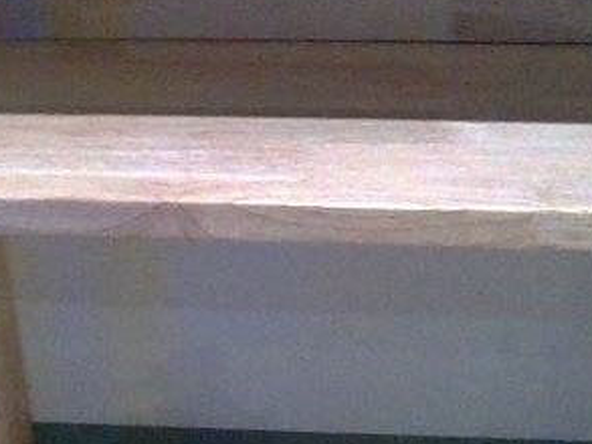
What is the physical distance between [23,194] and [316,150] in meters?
0.126

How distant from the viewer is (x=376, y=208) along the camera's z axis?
0.992ft

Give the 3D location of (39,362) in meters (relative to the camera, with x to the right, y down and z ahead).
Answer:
(-0.224, 0.121, 0.675)

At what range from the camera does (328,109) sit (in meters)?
0.410

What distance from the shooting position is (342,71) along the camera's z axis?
47.9 cm

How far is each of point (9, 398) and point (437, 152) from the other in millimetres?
453

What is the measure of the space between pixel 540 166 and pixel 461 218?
6.1 cm

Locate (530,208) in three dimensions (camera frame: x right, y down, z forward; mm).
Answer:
(84, -4, 307)

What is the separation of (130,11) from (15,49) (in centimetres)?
7.9

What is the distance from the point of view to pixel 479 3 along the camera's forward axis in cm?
54.1

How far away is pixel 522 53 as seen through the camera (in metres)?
0.522

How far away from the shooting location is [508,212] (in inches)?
12.00

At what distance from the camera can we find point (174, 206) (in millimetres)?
299

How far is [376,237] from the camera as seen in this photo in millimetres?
306

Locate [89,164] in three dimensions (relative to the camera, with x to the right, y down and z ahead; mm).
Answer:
(-85, -24, 329)

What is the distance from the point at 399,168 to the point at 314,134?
5.3cm

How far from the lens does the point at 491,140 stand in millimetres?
375

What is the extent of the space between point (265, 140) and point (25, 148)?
0.344 ft
